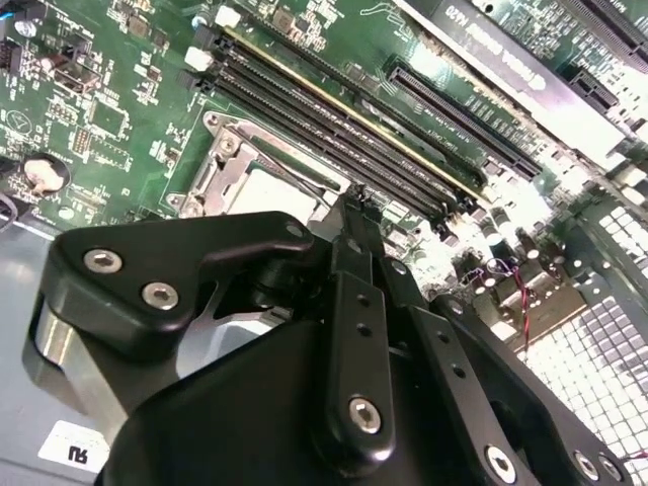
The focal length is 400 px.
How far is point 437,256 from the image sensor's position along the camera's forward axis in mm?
241

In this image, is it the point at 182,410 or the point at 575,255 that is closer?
the point at 182,410

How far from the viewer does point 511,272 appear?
22.1 cm

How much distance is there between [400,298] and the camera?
110 millimetres

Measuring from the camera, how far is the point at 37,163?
0.694 ft

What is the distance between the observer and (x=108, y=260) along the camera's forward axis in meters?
0.07

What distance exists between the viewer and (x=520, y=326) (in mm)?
239

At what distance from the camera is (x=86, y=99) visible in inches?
7.69

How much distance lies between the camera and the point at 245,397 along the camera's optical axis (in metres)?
0.07

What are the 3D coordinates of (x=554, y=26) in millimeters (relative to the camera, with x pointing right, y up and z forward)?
(96, 89, 164)

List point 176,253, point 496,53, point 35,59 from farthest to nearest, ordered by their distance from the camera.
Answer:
point 35,59 → point 496,53 → point 176,253

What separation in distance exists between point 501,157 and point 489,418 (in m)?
0.15

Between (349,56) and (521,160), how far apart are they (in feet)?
0.31

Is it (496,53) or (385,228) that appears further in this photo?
(385,228)

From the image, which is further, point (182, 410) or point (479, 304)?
point (479, 304)

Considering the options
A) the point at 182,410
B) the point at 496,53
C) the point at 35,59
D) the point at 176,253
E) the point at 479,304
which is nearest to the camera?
the point at 182,410

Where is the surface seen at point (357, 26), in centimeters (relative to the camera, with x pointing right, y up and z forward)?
(1.5, 9.1, 16.9)

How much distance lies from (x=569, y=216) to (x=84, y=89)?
0.25 meters

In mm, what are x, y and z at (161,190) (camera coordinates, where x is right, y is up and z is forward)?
(-91, 28, 225)

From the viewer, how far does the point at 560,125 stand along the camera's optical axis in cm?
11.9

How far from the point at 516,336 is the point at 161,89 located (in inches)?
9.35

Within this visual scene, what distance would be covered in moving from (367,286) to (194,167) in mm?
149

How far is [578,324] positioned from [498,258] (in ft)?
0.17
